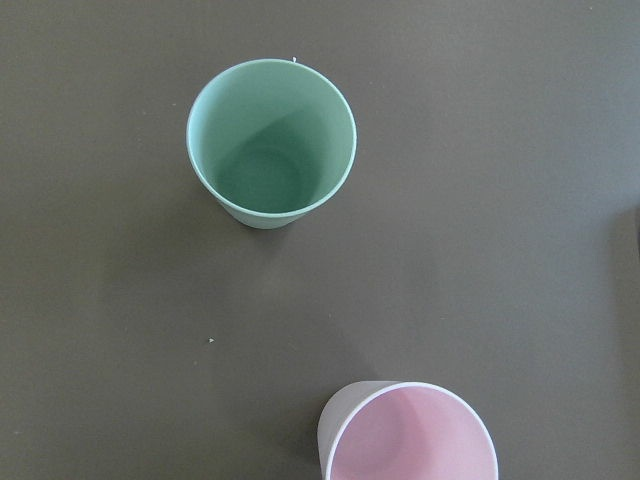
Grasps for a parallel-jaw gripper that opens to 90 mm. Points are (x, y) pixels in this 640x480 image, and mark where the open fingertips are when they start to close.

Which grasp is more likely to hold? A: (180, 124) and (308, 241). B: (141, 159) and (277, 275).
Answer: A

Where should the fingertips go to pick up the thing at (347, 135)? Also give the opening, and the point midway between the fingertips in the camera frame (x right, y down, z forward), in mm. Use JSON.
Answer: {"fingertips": [[180, 140], [353, 175]], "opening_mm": 90, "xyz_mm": [-26, -44, 240]}

